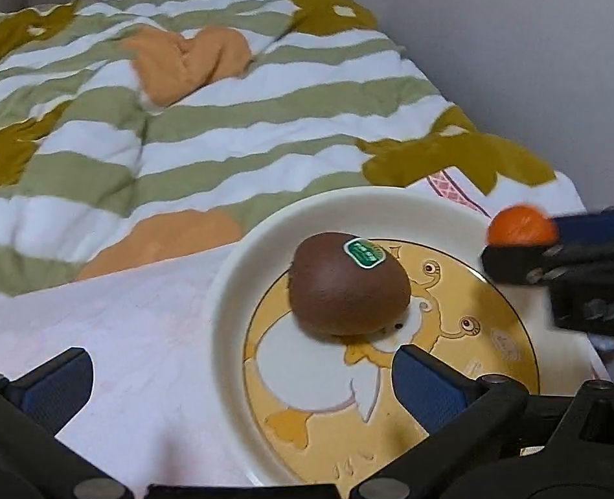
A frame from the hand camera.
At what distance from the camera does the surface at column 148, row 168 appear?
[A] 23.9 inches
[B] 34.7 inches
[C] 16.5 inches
[A]
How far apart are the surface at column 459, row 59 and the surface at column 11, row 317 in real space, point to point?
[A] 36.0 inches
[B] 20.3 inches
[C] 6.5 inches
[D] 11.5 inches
[A]
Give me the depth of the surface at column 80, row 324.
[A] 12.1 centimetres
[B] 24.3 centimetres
[B]
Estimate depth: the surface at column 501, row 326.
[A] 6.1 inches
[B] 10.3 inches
[B]
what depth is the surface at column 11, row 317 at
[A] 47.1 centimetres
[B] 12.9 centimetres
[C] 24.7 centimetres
[C]
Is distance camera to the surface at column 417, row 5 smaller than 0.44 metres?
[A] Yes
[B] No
[B]
